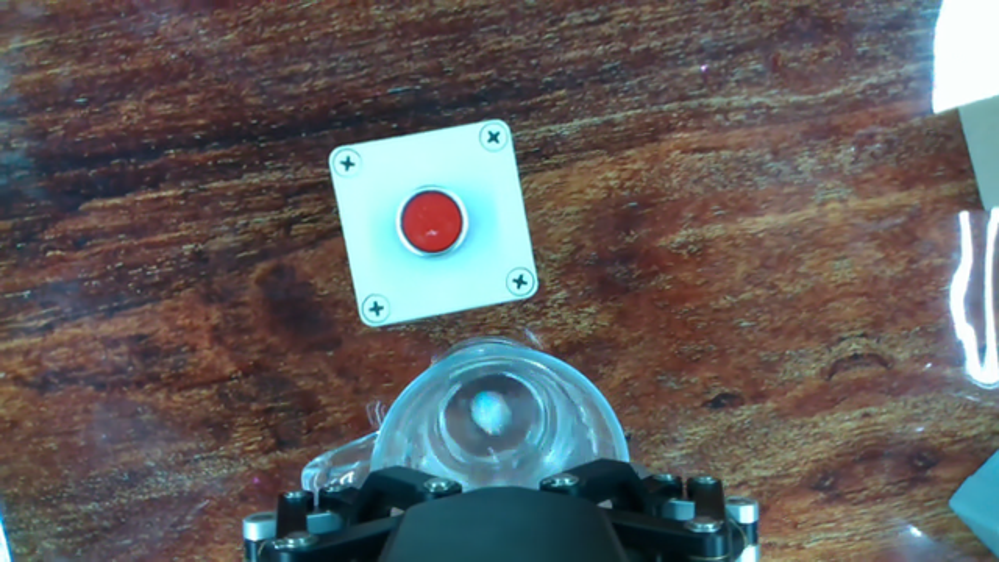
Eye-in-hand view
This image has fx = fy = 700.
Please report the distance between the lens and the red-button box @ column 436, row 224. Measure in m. 0.274
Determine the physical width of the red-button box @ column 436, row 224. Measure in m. 0.024
